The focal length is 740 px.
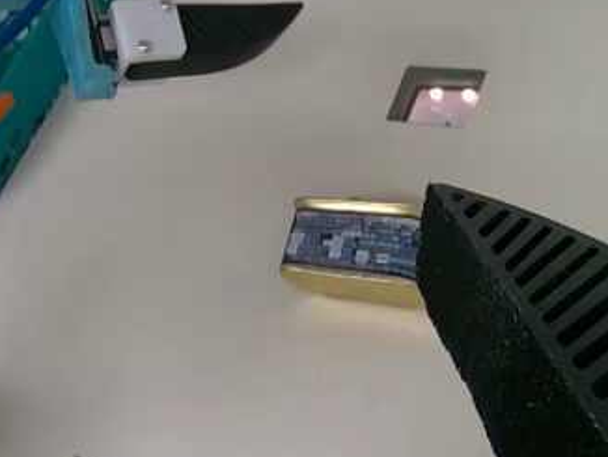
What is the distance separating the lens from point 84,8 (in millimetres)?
313

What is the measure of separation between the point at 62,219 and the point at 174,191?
0.386 feet

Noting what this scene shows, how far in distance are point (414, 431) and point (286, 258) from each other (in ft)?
0.426

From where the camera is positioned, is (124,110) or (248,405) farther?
(124,110)

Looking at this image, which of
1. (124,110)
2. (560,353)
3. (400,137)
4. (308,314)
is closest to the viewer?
(560,353)

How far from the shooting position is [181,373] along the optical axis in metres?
0.520

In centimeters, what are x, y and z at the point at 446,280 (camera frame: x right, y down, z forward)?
(2.1, 0.8, 11.5)

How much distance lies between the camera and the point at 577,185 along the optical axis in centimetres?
47.9

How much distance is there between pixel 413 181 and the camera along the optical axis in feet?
1.723

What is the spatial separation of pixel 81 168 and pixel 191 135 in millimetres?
118

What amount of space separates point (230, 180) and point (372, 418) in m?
0.228

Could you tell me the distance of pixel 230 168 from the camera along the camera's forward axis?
0.595 m

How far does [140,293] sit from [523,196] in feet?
0.949

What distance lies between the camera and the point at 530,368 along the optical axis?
8.8 cm

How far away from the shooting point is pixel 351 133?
1.853ft

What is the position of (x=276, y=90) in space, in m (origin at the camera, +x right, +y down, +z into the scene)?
(-0.024, -0.116, 0.616)

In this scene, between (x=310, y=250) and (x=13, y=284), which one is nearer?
(x=310, y=250)

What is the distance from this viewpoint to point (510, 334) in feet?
0.307

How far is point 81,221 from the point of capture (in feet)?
2.076

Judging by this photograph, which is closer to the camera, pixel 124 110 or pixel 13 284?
pixel 13 284

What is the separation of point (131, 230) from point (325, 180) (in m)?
0.172

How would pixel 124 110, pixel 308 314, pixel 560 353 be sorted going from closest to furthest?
pixel 560 353 < pixel 308 314 < pixel 124 110

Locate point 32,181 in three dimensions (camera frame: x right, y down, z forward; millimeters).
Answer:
(-262, -45, 685)
